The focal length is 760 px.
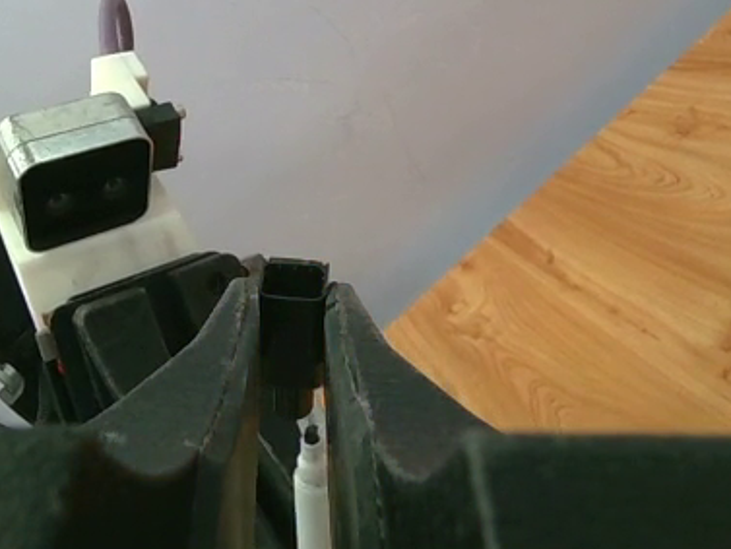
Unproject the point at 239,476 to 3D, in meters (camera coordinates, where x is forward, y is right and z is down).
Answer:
(0.080, -0.013, 0.021)

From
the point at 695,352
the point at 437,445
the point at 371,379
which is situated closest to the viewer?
the point at 437,445

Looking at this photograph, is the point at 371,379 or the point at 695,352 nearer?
the point at 371,379

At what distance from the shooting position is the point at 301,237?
2.674ft

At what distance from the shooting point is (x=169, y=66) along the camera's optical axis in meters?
0.717

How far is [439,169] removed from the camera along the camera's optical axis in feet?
2.711

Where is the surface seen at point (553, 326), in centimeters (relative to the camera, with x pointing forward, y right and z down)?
(62.7, 14.9, 4.0)

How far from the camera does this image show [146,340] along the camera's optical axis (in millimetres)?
221

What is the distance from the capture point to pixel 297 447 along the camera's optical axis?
0.218m

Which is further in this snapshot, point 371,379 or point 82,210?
point 82,210

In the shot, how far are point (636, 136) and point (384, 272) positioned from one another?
296mm

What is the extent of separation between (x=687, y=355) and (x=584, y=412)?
7.7 cm

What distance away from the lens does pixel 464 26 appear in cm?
77.8

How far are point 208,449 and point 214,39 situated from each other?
0.707 m

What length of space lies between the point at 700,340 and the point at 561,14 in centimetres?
42.5

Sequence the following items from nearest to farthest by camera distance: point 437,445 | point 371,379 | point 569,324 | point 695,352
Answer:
point 437,445 → point 371,379 → point 695,352 → point 569,324

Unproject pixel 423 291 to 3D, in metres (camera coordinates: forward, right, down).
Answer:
(0.868, 0.064, 0.018)

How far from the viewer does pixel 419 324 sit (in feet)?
2.507

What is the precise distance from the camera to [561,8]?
31.37 inches

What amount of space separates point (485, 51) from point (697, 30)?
0.815 ft

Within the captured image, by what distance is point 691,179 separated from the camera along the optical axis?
2.098 feet

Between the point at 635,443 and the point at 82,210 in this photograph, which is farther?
the point at 82,210

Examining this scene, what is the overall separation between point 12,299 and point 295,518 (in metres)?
0.147
